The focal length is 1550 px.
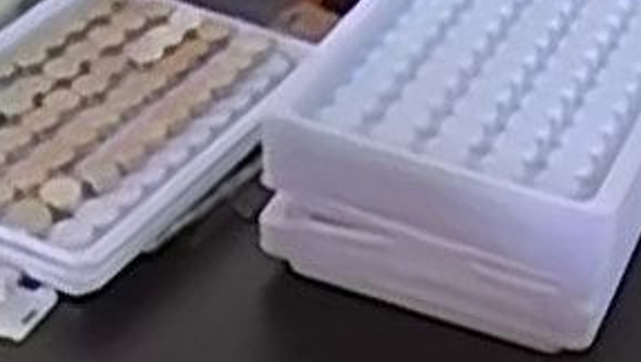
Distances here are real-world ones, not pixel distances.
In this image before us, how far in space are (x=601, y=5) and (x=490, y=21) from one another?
3.7 centimetres

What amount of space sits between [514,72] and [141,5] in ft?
0.471

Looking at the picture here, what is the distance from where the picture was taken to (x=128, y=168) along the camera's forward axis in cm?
45.1

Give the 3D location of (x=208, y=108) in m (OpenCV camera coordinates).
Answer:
(-0.034, -0.022, 0.478)

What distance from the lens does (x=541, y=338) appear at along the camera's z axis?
413 mm

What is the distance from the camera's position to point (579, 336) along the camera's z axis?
406 millimetres

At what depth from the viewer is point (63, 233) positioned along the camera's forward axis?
0.431 m

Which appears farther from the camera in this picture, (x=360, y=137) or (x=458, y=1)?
(x=458, y=1)

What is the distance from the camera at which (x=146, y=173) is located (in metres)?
0.453

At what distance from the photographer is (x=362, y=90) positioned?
1.402 ft

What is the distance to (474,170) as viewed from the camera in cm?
39.6

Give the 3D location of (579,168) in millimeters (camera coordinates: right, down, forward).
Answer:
(68, -3, 403)

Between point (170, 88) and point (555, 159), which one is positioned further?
point (170, 88)

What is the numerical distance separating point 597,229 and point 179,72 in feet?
0.530

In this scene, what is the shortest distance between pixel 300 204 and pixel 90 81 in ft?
0.318

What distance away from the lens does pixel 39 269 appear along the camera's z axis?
1.408ft

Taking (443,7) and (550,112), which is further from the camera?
(443,7)

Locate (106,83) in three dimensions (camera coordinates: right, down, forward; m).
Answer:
(-0.065, -0.030, 0.483)

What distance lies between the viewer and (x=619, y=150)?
41.4cm

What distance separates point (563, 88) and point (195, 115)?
11.4 centimetres
